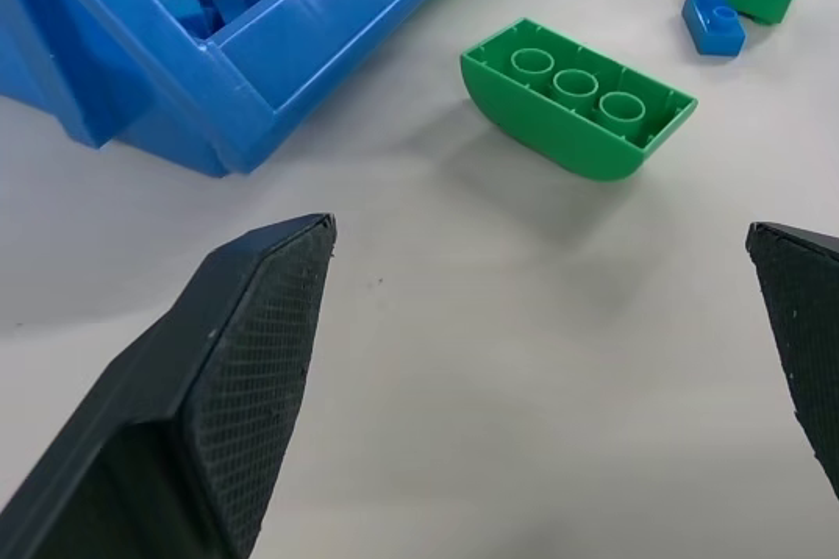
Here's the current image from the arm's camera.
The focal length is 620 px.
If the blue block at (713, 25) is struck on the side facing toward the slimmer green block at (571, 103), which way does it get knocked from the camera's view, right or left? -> Right
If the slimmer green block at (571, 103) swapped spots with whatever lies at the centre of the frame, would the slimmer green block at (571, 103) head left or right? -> Left
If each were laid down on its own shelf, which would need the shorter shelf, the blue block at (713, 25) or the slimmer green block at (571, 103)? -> The blue block
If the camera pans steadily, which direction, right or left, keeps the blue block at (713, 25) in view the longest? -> Right
